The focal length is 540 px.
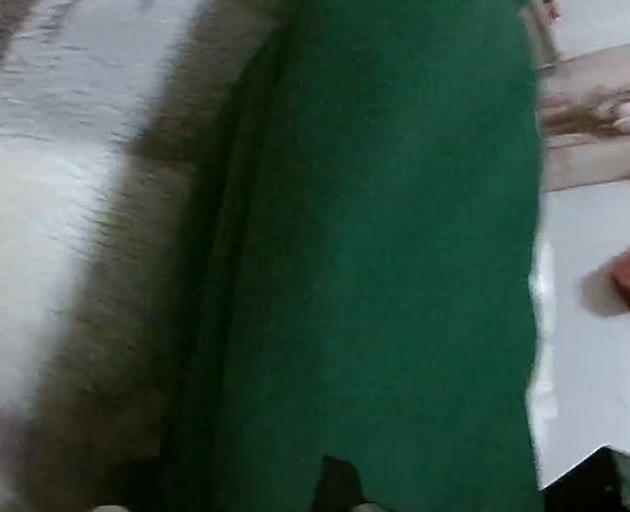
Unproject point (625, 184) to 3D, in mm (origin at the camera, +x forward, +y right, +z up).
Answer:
(1411, 954, 218)

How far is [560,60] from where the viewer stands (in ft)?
5.022

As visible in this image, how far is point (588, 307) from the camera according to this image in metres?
1.355

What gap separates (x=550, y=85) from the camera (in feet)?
4.956

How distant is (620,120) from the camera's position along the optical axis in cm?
134.5

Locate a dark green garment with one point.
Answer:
(368,225)

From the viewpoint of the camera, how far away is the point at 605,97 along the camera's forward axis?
1402 millimetres

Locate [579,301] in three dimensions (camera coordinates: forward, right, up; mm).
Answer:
(1373, 756, -120)

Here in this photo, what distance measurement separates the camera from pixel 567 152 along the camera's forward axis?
142.0 cm

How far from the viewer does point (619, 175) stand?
4.584 feet

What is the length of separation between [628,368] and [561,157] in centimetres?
62.3

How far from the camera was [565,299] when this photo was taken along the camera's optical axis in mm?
1395
